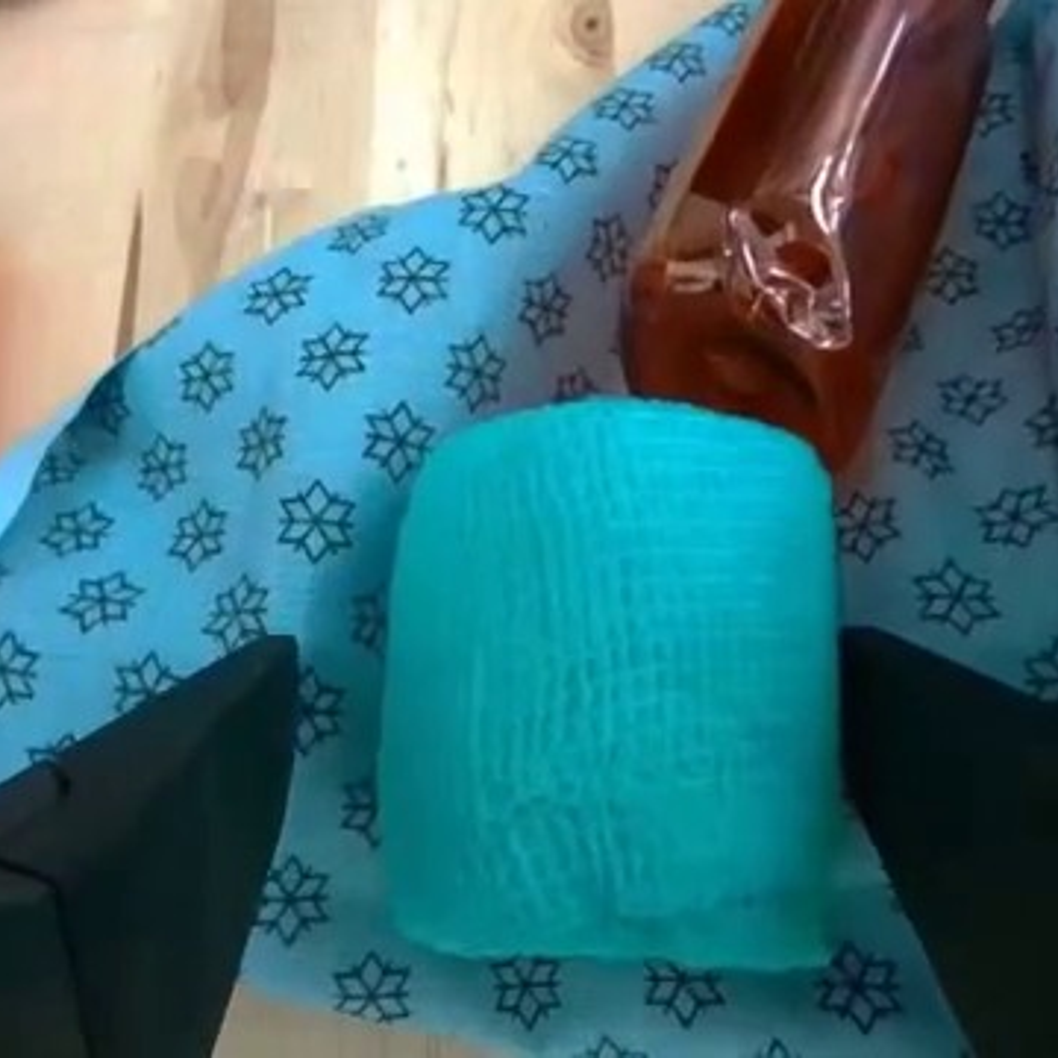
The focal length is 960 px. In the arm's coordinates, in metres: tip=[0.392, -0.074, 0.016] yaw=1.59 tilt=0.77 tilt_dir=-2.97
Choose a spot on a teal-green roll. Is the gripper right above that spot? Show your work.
Teal-green roll: pixel (609, 783)
Going straight down, the gripper lands at: (590, 687)
Error right in the picture ≈ 0.003 m
Error up in the picture ≈ -0.013 m
Picture right, in the arm's axes = (cos(yaw), sin(yaw)) = (cos(1.59), sin(1.59)) = (-0.019, 1.000)
Picture up, in the arm's axes = (-sin(yaw), cos(yaw)) = (-1.000, -0.019)
Move = error right * picture right + error up * picture up = 0.003 * (-0.019, 1.000) + (-0.013) * (-1.000, -0.019) = (0.013, 0.003) m
New position = tip + move = (0.392, -0.074) + (0.013, 0.003) = (0.405, -0.071) m
Distance to move = sqrt(0.013^2 + 0.003^2) = 0.013 m
Lined up (within 0.02 m)? 0.013 < 0.02, so yes
